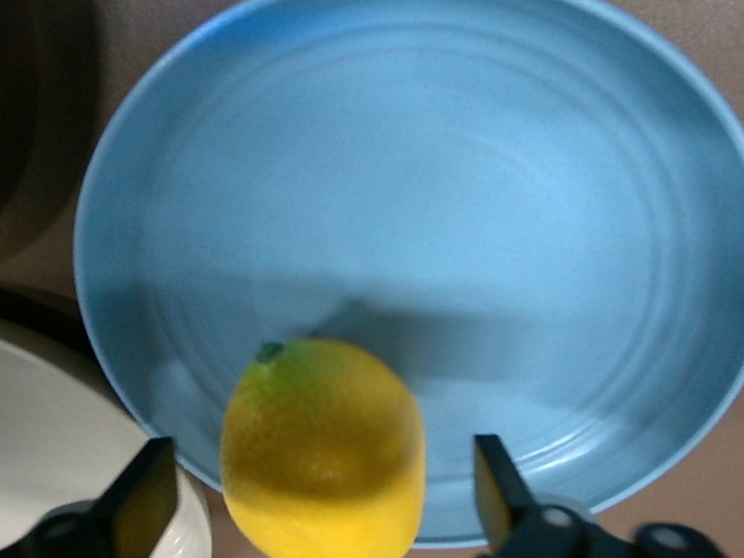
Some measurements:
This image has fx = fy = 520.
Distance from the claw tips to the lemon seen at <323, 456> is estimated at 20 millimetres.
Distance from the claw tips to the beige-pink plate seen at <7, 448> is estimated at 168 millimetres.
